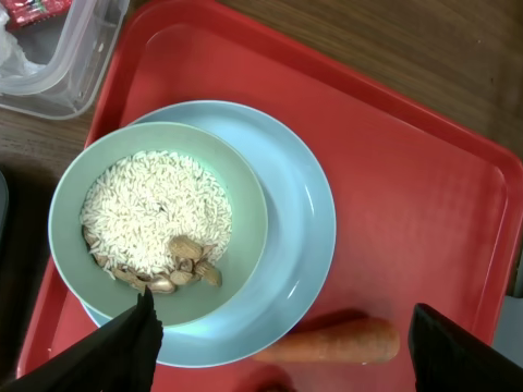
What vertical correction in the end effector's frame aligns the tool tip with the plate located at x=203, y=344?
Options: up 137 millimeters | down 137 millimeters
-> down 137 millimeters
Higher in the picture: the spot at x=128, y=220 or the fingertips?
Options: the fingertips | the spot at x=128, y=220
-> the spot at x=128, y=220
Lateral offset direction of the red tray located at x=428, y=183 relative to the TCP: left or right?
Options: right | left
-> right
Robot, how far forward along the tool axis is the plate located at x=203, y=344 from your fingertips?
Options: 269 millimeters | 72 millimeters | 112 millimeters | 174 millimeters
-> 112 millimeters
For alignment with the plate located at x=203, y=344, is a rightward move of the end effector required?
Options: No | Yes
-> No
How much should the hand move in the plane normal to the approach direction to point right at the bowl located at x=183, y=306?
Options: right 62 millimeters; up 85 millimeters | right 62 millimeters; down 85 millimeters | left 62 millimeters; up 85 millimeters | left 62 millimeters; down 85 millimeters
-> left 62 millimeters; down 85 millimeters
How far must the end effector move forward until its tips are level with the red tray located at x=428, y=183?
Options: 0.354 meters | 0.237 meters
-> 0.237 meters
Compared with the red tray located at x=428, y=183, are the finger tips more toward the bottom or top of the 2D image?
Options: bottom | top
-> bottom
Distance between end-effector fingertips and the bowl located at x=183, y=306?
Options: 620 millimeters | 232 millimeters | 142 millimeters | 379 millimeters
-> 142 millimeters
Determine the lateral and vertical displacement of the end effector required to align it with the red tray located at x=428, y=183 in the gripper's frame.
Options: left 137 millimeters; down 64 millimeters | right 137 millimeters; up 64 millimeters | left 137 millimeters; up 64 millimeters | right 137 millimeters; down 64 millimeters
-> right 137 millimeters; down 64 millimeters
